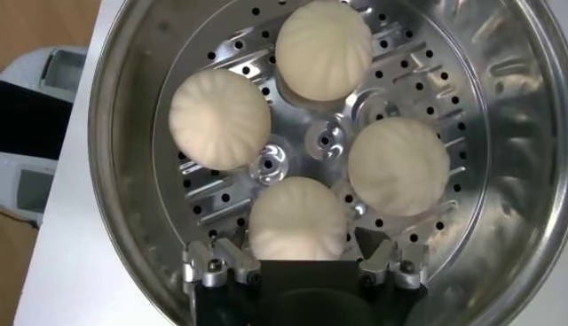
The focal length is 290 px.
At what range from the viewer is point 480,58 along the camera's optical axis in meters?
0.22

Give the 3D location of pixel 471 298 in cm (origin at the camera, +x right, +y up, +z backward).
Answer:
(11.7, -8.6, -18.3)

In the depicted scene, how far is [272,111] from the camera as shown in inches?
9.49

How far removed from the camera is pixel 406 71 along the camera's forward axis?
0.24m

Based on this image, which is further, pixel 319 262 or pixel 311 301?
pixel 319 262

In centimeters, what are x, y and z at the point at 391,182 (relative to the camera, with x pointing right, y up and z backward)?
(7.3, -1.3, -20.3)

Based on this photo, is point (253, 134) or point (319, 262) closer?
point (319, 262)

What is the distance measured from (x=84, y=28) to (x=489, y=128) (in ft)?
4.72

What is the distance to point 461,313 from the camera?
178 millimetres

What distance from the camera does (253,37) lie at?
24.7 centimetres

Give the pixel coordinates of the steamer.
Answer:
(497, 178)

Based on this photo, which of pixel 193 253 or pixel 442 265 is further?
pixel 442 265

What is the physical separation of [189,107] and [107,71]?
0.05 meters

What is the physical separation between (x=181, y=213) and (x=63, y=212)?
0.839 ft

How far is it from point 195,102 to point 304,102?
0.292 ft

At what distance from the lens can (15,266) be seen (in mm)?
1124

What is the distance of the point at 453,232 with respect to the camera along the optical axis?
0.23m

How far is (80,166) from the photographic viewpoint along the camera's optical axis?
38.4 centimetres
